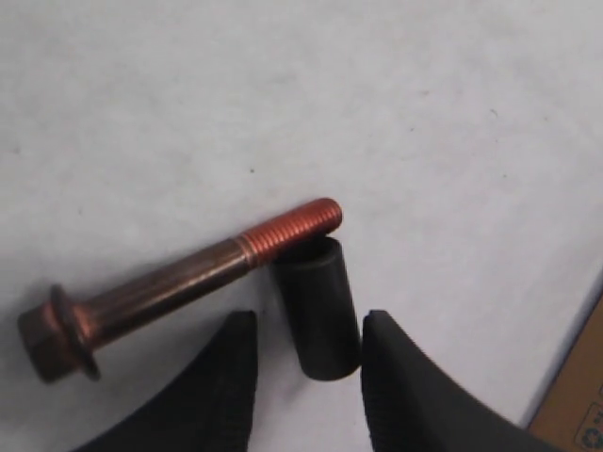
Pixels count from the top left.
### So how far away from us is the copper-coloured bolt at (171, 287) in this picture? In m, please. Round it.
The depth is 0.10 meters.

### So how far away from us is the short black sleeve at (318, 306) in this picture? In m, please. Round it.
The depth is 0.12 meters.

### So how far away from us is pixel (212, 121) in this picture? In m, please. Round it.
The depth is 0.11 meters.

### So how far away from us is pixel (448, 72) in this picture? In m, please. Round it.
The depth is 0.14 meters.

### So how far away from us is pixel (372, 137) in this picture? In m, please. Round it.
The depth is 0.13 meters.

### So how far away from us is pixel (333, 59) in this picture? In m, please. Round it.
The depth is 0.12 meters.

